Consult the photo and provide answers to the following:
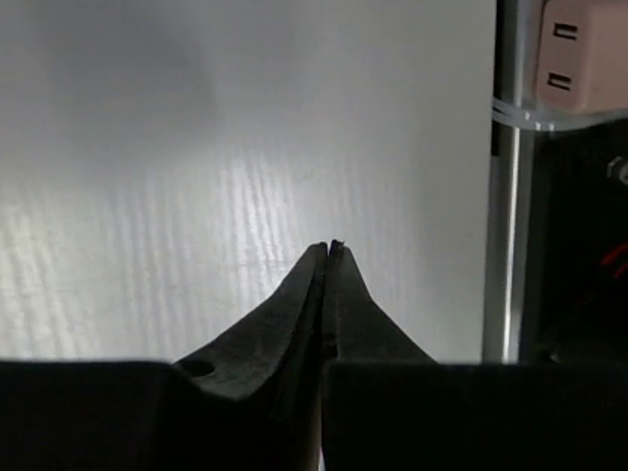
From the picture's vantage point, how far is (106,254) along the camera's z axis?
0.189 meters

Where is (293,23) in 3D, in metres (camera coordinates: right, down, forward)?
(-0.006, -0.066, 0.180)

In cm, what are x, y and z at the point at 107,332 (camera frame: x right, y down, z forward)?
(-6.7, 3.1, 20.0)

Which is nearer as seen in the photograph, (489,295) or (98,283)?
(98,283)

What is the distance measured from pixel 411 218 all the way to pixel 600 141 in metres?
0.089

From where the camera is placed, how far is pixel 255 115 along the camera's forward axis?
0.616 feet

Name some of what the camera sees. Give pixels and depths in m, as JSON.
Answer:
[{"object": "pink two-slot socket", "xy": [607, 53], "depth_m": 0.196}]

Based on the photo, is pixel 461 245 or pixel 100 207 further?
pixel 461 245

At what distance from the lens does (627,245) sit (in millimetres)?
268

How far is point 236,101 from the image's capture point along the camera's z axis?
18.4 centimetres

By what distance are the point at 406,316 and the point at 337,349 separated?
0.165 meters

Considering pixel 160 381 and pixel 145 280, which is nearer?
pixel 160 381

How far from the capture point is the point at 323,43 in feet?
0.610

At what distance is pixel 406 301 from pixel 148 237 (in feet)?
0.349

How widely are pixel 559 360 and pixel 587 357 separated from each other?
0.016 m

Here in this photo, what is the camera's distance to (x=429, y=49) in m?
0.200

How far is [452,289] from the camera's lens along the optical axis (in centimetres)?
25.0

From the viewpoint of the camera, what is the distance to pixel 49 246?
18.2cm
